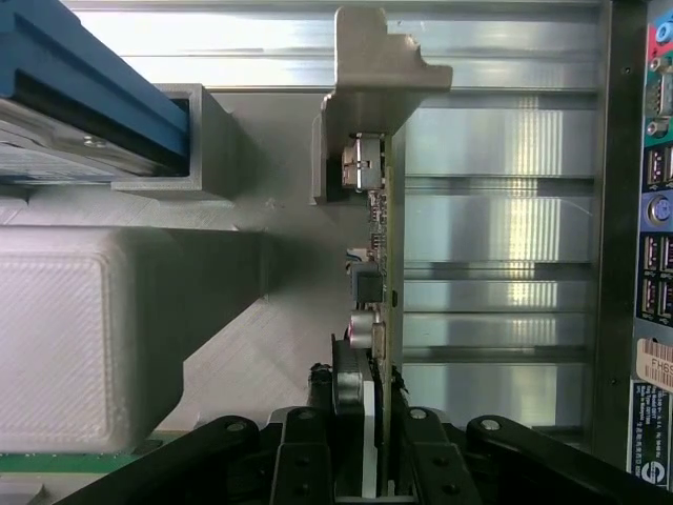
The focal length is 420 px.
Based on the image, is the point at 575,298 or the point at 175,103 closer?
the point at 175,103

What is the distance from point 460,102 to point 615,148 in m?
0.068

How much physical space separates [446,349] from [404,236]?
0.057 m

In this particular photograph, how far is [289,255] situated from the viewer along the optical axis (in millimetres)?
189

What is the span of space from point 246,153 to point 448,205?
0.095m

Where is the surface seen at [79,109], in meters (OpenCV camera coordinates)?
(-0.056, -0.032, 0.089)

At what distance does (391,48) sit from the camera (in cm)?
6.5

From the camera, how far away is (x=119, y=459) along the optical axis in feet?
0.572

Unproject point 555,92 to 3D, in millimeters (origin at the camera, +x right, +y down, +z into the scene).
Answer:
(100, -75, 187)

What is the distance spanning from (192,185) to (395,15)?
122 millimetres

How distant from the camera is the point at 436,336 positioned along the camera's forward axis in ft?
0.640

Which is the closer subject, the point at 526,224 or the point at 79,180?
the point at 79,180

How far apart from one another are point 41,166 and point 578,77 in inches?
8.65

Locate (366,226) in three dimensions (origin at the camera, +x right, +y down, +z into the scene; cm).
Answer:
(1.4, -1.4, 18.8)

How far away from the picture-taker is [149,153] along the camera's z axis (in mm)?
124

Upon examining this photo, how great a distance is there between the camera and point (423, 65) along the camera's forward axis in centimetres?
6.6

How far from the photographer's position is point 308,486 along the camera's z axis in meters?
0.076

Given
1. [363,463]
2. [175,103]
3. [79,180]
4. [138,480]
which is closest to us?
[138,480]

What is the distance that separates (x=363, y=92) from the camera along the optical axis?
6.8 cm

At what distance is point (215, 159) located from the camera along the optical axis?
15.9 cm

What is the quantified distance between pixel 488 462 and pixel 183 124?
0.455 feet

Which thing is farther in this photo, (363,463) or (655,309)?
(655,309)

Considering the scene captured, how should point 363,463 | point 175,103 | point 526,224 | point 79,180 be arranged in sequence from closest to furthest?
point 363,463, point 175,103, point 79,180, point 526,224
